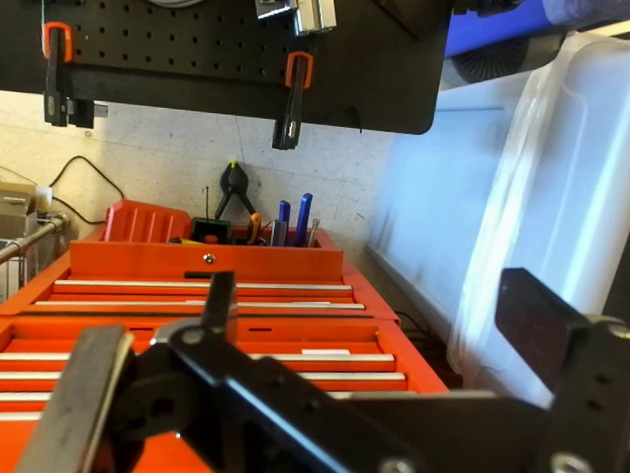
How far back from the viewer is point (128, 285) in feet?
2.753

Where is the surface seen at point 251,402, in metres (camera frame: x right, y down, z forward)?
(-0.011, 0.030, 0.086)

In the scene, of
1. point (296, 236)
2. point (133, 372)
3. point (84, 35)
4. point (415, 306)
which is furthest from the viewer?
point (296, 236)

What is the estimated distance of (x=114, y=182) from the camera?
1.309 meters

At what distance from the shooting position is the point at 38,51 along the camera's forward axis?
1.718ft

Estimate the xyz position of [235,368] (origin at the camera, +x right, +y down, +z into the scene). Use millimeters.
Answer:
(-16, 27, 98)

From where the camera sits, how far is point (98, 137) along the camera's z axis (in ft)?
4.195

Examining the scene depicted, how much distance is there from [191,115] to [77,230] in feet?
1.494

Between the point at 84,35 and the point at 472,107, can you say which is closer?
the point at 84,35

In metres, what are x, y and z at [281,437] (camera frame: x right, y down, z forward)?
(-0.006, 0.034, 0.082)

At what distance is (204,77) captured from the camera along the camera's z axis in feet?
1.830

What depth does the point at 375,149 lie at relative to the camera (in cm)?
139.7

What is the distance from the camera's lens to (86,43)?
1.728 ft

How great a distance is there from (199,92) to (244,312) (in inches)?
14.08

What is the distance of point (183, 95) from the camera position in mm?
559

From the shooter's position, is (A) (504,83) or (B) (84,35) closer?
(B) (84,35)

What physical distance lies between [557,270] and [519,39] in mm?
427

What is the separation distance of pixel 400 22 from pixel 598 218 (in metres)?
0.346

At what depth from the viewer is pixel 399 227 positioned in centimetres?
121.8

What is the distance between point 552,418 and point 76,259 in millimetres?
959

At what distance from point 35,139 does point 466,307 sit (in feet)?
3.806

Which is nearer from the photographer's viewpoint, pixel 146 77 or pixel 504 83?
pixel 146 77

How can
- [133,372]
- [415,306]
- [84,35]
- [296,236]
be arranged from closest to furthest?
[133,372]
[84,35]
[415,306]
[296,236]
